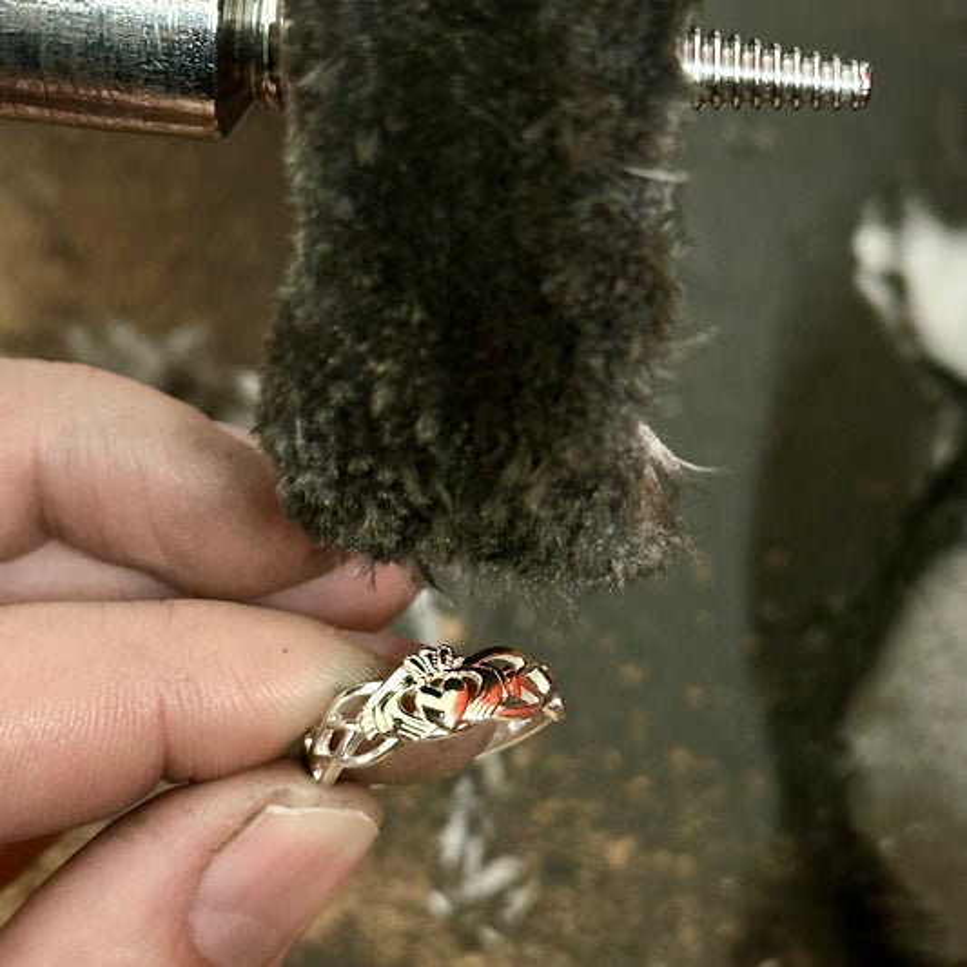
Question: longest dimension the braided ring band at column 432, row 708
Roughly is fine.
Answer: 20 mm, roughly.

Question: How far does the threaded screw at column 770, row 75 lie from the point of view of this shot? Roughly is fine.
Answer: 124 mm or so.

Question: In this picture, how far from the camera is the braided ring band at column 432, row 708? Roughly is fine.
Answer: The camera is 136 mm from the braided ring band at column 432, row 708.

